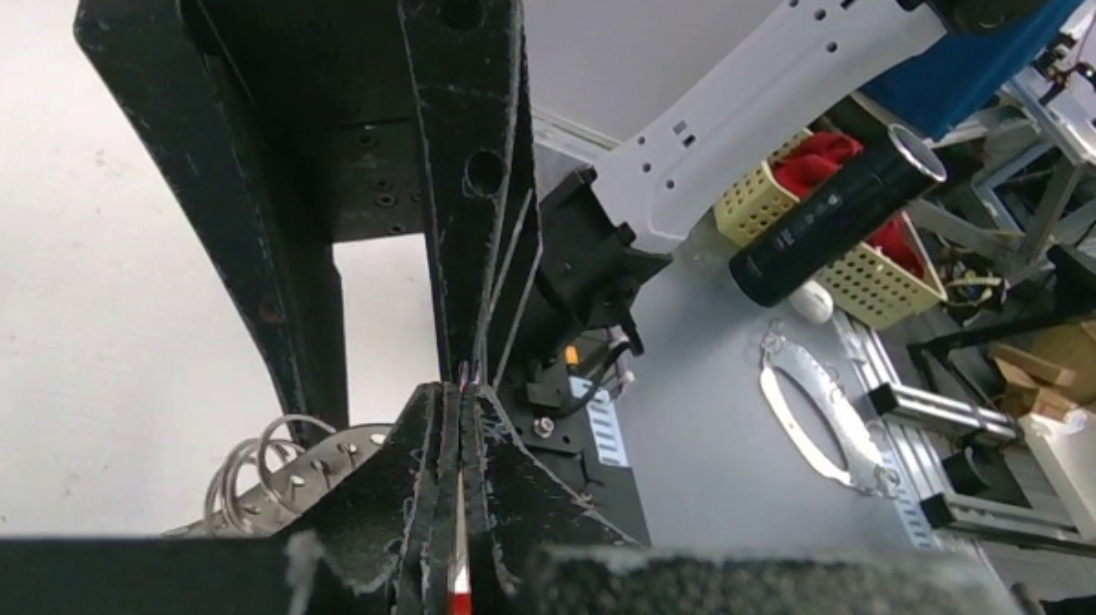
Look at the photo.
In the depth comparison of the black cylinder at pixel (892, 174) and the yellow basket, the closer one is the black cylinder.
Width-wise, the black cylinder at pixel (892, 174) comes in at 6.6cm.
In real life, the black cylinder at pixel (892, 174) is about 21.6cm long.
